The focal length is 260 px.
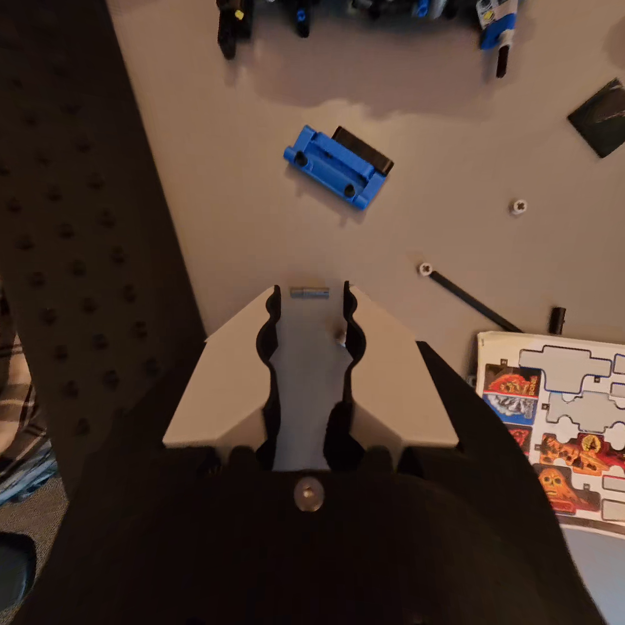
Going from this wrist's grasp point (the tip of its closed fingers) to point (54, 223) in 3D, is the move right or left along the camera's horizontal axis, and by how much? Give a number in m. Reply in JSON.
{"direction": "left", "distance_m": 0.144}

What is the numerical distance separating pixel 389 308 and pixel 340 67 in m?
0.150

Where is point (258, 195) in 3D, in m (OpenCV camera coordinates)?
(-0.033, -0.072, 0.162)

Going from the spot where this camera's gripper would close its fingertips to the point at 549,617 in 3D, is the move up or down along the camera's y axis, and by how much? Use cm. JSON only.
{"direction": "down", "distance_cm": 5.8}

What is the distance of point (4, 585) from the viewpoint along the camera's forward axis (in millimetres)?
258

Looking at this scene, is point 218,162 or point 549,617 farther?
point 218,162

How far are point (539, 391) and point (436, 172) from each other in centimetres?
14.2

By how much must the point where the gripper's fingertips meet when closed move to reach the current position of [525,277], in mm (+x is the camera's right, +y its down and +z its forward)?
(128, -6, 5)

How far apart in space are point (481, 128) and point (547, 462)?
0.654ft

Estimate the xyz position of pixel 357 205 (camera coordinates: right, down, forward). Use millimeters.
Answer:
(26, -62, 151)

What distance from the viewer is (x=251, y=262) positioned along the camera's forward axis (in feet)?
0.536

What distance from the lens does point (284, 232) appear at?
0.162 m

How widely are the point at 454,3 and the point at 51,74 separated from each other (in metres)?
0.218

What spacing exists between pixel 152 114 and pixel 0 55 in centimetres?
7.6

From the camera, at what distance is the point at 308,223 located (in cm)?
16.2

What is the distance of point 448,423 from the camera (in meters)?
0.066

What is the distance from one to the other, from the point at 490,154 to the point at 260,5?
166 millimetres

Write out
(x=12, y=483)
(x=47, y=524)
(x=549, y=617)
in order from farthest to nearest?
1. (x=47, y=524)
2. (x=12, y=483)
3. (x=549, y=617)

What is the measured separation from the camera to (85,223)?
14.5 cm

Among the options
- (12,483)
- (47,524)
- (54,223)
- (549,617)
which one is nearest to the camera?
(549,617)

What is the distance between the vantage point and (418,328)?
0.527ft

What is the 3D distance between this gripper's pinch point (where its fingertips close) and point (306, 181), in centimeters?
6.7

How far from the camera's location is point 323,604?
38 mm

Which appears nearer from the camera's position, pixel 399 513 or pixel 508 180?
pixel 399 513

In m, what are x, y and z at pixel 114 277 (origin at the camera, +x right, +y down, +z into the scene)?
(-0.110, -0.020, 0.146)

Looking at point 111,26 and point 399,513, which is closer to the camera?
point 399,513

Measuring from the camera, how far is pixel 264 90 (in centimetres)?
16.1
